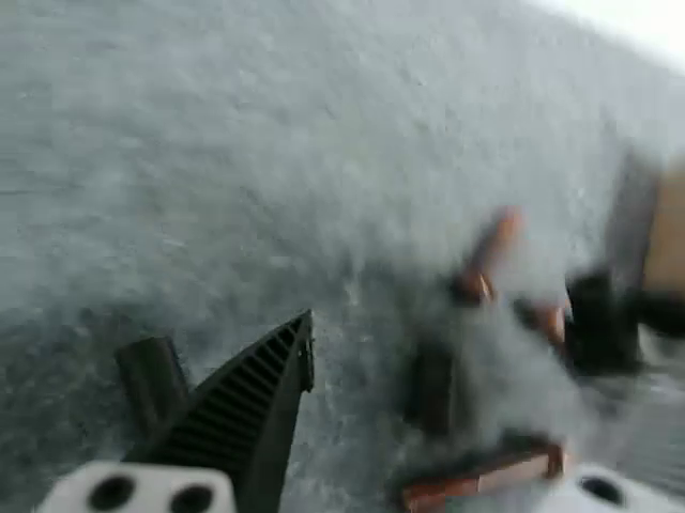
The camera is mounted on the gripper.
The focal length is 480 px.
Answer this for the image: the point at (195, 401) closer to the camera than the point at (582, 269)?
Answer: Yep
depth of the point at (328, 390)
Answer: 18.9 cm
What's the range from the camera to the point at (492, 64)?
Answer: 36.1 cm
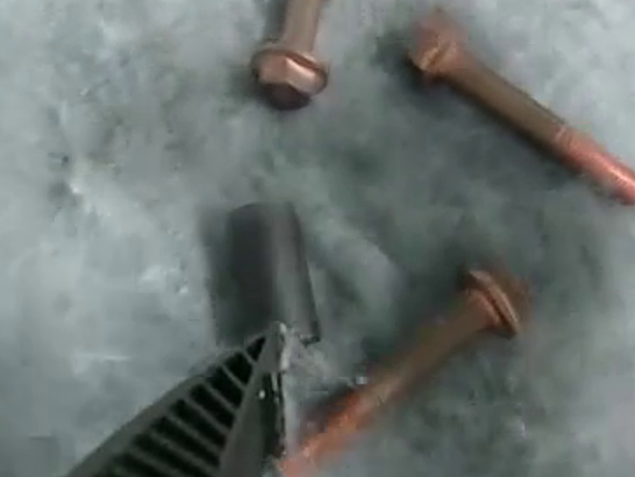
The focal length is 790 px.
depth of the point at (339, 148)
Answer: 22.1 cm
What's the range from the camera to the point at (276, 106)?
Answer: 22.2 cm
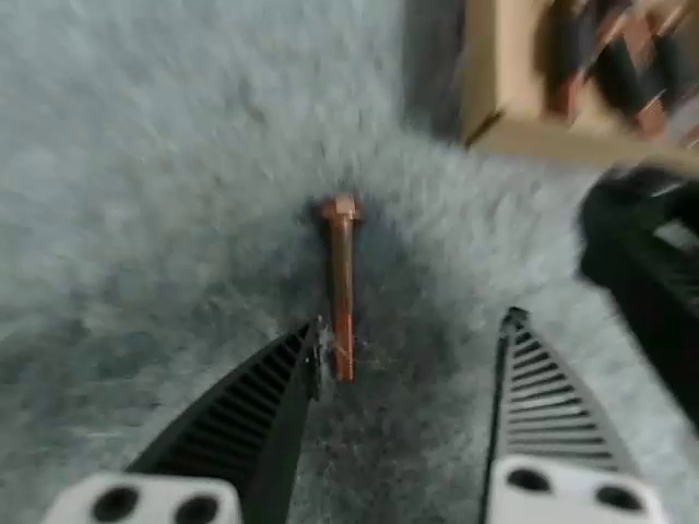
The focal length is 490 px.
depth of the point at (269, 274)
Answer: 20.7 cm
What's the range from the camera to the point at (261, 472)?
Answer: 8.5 cm
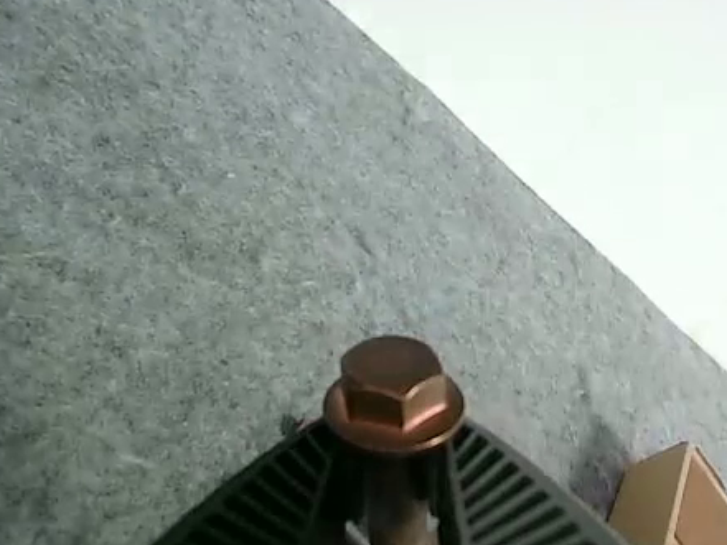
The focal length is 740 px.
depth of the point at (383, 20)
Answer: 44.3 cm
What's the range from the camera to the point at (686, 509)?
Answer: 40.4 cm
